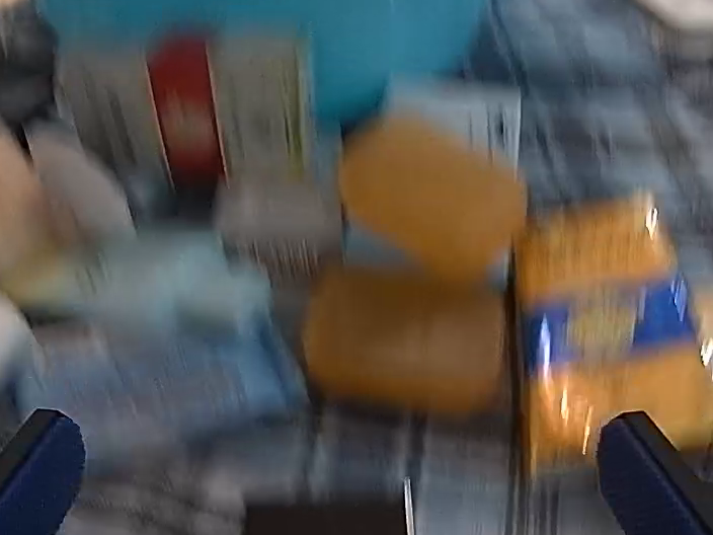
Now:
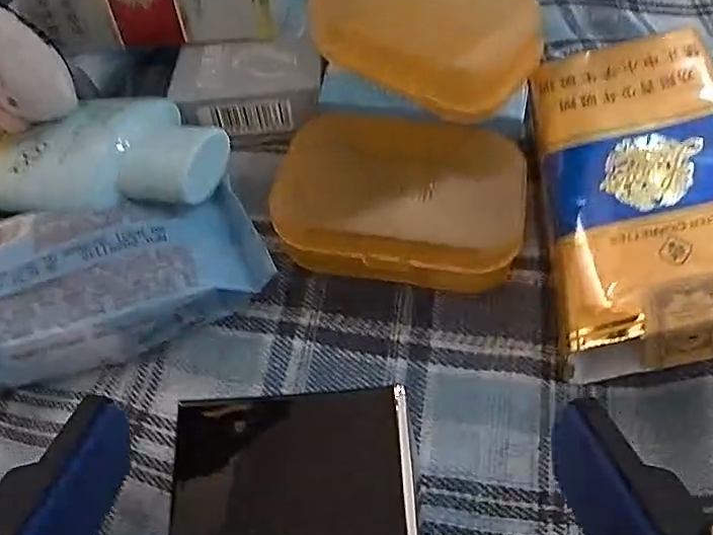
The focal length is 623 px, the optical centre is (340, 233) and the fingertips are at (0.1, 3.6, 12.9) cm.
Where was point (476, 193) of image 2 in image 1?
[465, 335]
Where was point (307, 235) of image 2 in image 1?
[331, 366]
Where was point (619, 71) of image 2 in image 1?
[586, 231]
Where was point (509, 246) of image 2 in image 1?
[489, 379]
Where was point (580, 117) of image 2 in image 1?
[552, 269]
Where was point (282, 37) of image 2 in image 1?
[310, 178]
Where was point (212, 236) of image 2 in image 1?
[256, 362]
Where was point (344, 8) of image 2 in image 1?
[367, 179]
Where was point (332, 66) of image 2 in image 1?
[354, 224]
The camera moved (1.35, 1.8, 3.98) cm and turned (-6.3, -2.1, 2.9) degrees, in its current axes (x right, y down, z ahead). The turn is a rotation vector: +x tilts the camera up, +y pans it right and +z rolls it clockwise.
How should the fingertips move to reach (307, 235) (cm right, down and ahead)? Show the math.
In image 1: (331, 366)
Lens distortion: small
Without the rotation = (331, 366) rotated by (6.3, 2.1, -2.9) degrees = (359, 295)
Disparity in y = 295 - 235 = 60 px
Pixels from centre = 295 - 233 = 62 px
Depth = (focal length * move down - pixels from centre * move ahead) / disparity = (623 * 1.8 - 62 * 3.98) / 60 = (1121.4 - 246.76) / 60 = 874.64 / 60 = 14.6 cm
Right of the camera = (x - centre x) * depth / focal length = (307 - 340) * 14.6 / 623 = -0.8 cm
Down from the camera = (y - centre y) * depth / focal length = (235 - 233) * 14.6 / 623 = 0.0 cm
From the fingertips = (right, down, depth) - fingertips = (-0.8, 0.0, 14.6) - (0.1, 3.6, 12.9) = (-0.9, -3.6, 1.7) cm
Between the fingers? no
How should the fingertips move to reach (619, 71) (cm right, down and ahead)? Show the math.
In image 1: (586, 231)
Lens distortion: too large to triangulate
Depth ≈ 14.6 cm
Right of the camera ≈ 7.2 cm
Down from the camera ≈ -4.2 cm
From the fingertips = (right, down, depth) - fingertips = (7.2, -4.2, 14.6) - (0.1, 3.6, 12.9) = (7.1, -7.8, 1.7) cm
Between the fingers? no
